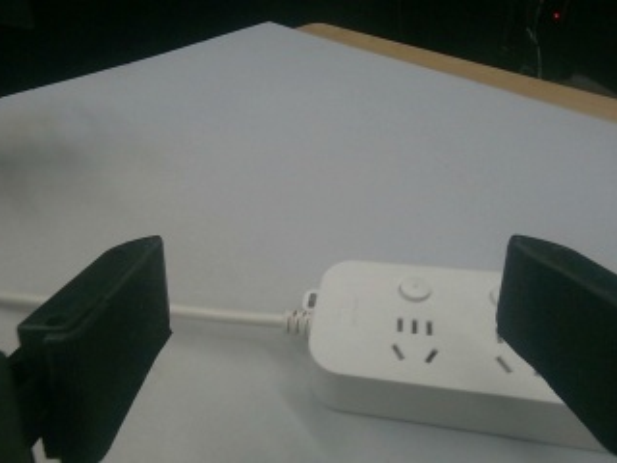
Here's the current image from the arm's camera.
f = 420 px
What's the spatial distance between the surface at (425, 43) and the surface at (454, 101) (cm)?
About 154.3 cm apart.
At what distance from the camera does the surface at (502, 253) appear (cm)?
About 26.3 cm from the camera.
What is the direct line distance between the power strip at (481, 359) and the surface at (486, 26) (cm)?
Roughly 203.1 cm in a straight line.
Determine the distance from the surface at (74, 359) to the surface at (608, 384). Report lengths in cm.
About 8.4 cm, straight-line.
